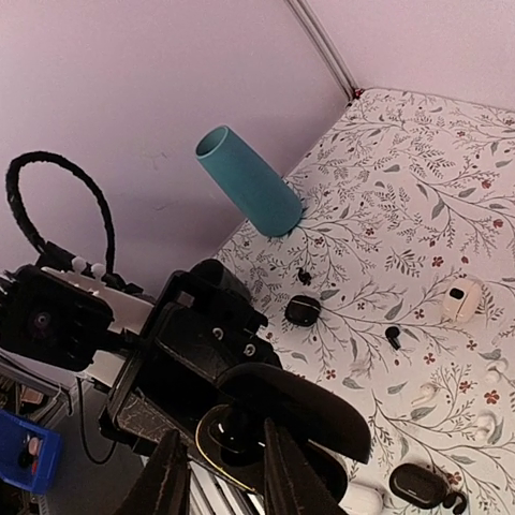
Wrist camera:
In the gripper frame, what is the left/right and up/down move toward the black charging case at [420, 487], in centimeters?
20.3 to the right, 24.7 down
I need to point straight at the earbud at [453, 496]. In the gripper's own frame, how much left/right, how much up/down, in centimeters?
23.6 to the right, 24.6 down
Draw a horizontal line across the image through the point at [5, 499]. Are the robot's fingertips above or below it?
above
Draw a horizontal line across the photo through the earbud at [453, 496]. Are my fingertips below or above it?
above
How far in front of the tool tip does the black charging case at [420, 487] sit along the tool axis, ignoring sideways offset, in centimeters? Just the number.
9.3
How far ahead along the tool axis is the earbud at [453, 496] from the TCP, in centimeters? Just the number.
7.1
